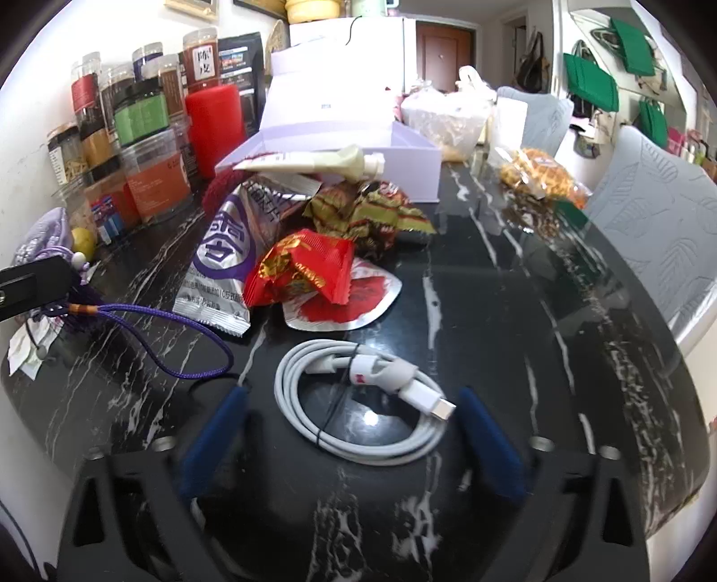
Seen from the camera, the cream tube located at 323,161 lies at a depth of 159 mm.
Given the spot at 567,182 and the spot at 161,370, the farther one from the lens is the spot at 567,182.
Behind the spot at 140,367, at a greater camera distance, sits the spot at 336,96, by 258 mm.
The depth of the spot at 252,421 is 112 mm.
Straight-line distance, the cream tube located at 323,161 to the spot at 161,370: 161 mm.
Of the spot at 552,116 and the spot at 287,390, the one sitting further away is the spot at 552,116.
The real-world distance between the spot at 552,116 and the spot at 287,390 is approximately 787 mm.
